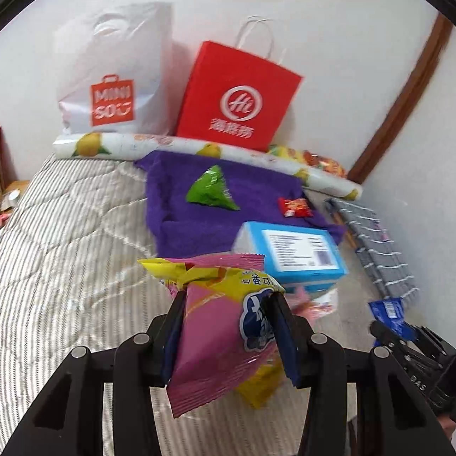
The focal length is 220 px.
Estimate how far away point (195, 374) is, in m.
0.077
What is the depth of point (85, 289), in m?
0.205
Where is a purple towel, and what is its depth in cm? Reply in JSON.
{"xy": [176, 208], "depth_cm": 33.5}
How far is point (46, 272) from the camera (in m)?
0.193
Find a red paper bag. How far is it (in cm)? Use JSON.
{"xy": [236, 99], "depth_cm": 38.3}
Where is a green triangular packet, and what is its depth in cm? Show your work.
Position in the image: (210, 189)
Edges: (194, 203), (227, 187)
Span in the image = sqrt((227 - 194)^2 + (203 - 187)^2) = 37 px
Real span: about 6.1 cm
Distance = focal length * real span / span in the image = 220 * 6.1 / 37 = 36.3 cm
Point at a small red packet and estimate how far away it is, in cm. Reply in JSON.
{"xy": [295, 206], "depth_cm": 42.6}
